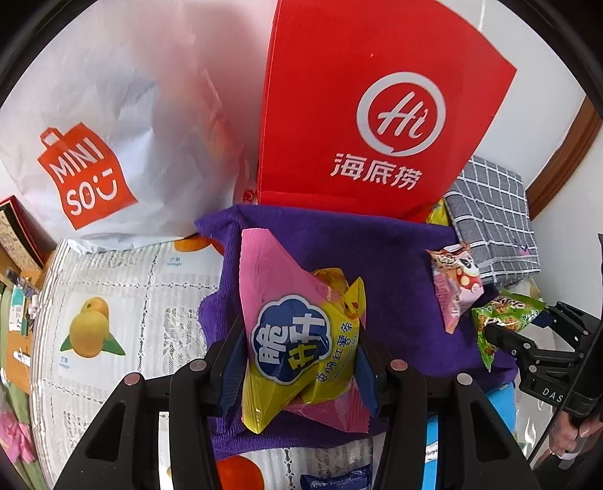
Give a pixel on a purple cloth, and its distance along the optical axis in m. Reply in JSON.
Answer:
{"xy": [392, 264], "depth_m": 0.249}

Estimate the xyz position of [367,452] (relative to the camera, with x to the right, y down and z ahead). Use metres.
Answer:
(0.060, 0.165, 0.143)

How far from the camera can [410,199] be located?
0.234m

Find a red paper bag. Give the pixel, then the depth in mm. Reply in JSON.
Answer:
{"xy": [361, 113], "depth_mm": 148}

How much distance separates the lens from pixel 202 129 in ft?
0.492

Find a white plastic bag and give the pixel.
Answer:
(113, 132)

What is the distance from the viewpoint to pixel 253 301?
0.097 metres

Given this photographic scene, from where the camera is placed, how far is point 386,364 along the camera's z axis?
0.077 meters

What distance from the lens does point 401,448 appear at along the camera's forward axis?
3.9 cm

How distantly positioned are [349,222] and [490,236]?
0.227m

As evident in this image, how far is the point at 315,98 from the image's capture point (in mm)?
138

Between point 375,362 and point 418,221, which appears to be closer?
point 375,362

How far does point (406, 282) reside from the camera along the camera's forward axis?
9.47 inches

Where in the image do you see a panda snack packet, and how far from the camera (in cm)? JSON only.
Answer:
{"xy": [454, 282], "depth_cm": 20.7}

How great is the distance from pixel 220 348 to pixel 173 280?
146 mm

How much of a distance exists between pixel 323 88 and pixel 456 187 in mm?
251

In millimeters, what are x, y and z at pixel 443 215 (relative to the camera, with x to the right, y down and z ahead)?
(203, -65, 272)

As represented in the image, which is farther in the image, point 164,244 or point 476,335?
point 164,244

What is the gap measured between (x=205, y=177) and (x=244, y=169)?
74 mm

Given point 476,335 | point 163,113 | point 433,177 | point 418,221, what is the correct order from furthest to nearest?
point 418,221
point 433,177
point 476,335
point 163,113

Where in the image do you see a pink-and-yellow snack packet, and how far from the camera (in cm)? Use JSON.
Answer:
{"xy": [297, 339], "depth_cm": 8.5}

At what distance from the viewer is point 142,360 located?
15.5 centimetres

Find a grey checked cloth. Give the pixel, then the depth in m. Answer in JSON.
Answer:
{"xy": [493, 218], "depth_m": 0.277}
